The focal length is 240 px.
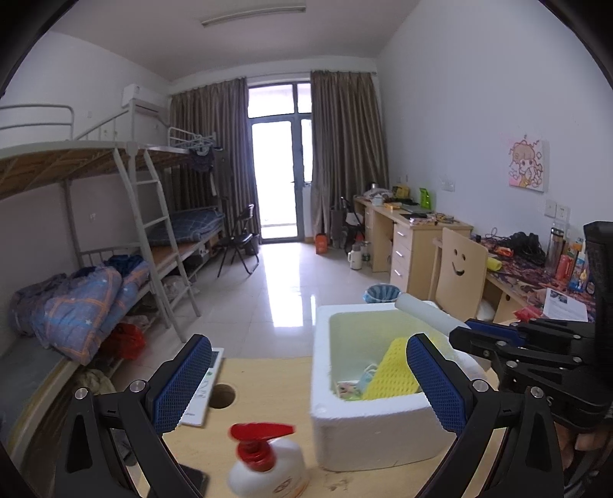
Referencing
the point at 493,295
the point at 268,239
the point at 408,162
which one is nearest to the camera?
the point at 493,295

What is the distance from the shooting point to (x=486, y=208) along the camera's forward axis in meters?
1.260

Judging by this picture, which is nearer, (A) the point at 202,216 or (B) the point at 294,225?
(A) the point at 202,216

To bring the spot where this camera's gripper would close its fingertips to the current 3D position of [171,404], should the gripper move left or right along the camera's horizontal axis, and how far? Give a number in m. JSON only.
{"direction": "left", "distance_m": 0.051}

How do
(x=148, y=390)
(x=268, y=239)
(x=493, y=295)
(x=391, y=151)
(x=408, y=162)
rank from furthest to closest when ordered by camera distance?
(x=268, y=239) → (x=391, y=151) → (x=408, y=162) → (x=493, y=295) → (x=148, y=390)

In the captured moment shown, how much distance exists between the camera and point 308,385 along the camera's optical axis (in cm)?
36.6

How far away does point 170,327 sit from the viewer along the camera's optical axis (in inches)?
65.38

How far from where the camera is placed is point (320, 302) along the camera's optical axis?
2.027m

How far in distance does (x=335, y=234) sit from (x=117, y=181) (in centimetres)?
291.1

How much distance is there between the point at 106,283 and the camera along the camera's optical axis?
92.3 cm

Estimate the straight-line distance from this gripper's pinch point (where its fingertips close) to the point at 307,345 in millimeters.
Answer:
1468

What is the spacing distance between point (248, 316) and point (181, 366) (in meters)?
1.851

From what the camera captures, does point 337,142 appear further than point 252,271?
Yes

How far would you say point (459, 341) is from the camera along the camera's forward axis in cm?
14.5

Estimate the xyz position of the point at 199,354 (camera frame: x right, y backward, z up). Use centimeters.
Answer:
(-4.9, -9.4, -4.0)

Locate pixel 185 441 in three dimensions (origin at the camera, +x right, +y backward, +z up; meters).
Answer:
(-0.184, -0.245, -0.262)

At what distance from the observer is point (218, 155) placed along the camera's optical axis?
9.058 feet

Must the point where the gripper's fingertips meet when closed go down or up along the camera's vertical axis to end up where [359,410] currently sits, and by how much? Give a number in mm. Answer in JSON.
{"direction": "down", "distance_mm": 79}

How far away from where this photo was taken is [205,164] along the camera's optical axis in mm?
2278

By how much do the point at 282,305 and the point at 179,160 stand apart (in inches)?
88.55

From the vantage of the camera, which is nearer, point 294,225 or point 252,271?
point 252,271

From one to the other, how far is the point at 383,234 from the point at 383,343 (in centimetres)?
216.8

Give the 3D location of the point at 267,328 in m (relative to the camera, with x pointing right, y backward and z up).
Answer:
(-0.298, -1.698, -0.461)

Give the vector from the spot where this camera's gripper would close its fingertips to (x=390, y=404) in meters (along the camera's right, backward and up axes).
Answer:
(0.067, -0.030, -0.078)

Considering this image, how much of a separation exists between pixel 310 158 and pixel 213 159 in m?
1.473

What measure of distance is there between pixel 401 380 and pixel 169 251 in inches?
90.23

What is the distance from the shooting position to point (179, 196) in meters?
3.204
